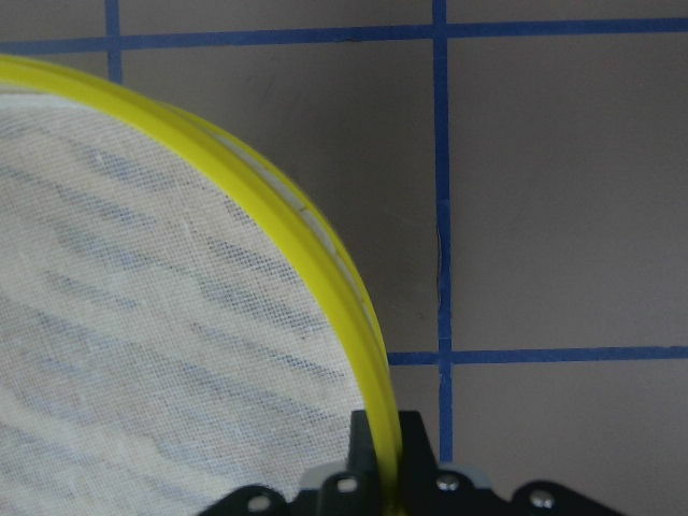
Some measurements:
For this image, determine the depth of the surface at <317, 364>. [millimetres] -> 169 millimetres.
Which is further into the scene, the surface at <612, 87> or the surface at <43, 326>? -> The surface at <612, 87>.
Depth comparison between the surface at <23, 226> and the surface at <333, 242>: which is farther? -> The surface at <23, 226>.
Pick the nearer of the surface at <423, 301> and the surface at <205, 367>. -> The surface at <205, 367>.
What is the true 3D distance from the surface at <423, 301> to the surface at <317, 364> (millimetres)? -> 214 millimetres.
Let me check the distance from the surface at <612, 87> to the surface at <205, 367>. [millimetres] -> 342 millimetres.
